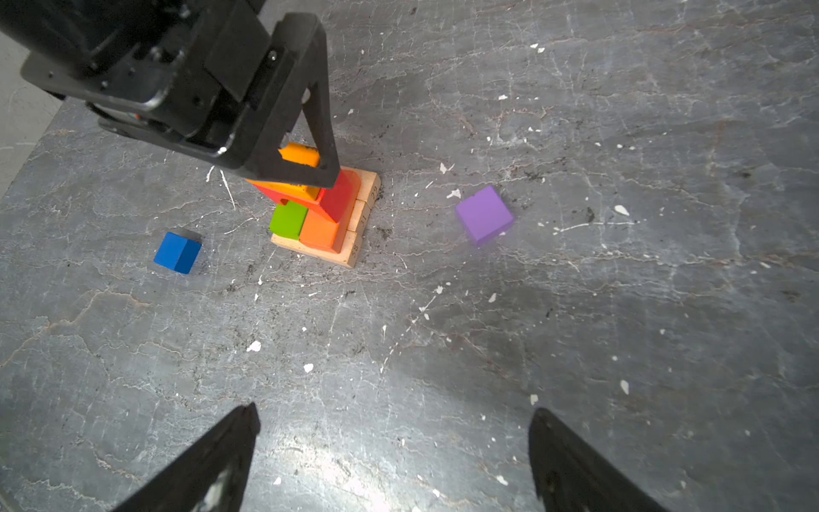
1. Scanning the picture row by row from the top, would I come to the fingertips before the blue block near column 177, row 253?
No.
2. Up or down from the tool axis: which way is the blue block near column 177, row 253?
The gripper should go down.
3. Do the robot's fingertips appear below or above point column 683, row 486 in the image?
The robot's fingertips appear above point column 683, row 486 in the image.
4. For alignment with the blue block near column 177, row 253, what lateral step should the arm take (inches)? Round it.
Something like 8 inches to the left.
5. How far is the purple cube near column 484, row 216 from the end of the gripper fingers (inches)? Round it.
Something like 6 inches.
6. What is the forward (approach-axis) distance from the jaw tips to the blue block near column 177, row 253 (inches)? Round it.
About 7 inches.
